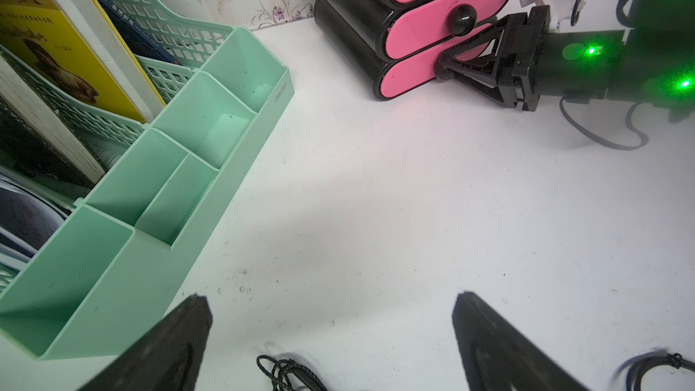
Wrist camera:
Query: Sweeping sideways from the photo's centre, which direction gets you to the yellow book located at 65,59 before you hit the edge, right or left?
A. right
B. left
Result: B.
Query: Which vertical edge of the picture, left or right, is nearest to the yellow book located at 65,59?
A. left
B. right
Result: A.
